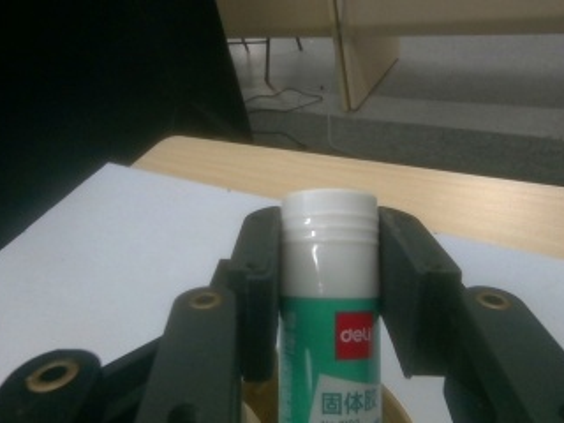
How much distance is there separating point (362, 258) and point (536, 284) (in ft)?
0.69

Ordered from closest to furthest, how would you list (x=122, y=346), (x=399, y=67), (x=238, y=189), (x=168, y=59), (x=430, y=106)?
(x=122, y=346)
(x=238, y=189)
(x=168, y=59)
(x=430, y=106)
(x=399, y=67)

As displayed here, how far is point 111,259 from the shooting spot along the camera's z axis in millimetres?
349

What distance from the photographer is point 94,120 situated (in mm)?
960

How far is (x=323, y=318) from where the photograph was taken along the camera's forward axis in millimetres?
84

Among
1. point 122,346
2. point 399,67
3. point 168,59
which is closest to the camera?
point 122,346

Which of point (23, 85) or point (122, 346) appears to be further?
point (23, 85)

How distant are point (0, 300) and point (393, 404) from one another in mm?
356

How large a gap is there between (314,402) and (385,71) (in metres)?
2.05

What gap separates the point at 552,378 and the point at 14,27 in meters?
1.05

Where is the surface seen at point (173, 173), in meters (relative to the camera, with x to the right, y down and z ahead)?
(-0.131, -0.046, 0.467)

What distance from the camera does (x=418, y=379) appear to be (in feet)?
0.69

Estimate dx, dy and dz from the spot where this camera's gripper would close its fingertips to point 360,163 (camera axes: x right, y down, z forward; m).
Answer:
(0.070, -0.060, 0.289)

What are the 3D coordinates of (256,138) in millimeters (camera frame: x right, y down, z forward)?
(-116, -337, 1770)

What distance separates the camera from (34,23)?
84.3 centimetres

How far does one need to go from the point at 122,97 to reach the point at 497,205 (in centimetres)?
96.8

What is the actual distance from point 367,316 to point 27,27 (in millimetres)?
1025

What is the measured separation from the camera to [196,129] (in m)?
1.24

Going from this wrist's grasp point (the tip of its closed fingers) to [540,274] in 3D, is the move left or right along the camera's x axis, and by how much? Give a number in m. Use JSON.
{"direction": "right", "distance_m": 0.154}

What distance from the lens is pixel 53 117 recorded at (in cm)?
88.2

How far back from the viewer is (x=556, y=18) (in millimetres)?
1161

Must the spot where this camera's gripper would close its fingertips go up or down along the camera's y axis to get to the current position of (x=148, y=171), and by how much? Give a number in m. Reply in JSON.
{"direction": "up", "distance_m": 0.054}

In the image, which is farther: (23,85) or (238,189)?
(23,85)

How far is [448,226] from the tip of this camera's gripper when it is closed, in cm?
23.3

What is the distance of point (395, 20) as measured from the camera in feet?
4.65

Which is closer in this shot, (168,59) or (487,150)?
(168,59)

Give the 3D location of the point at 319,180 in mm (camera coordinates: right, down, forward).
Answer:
(39, -32, 394)
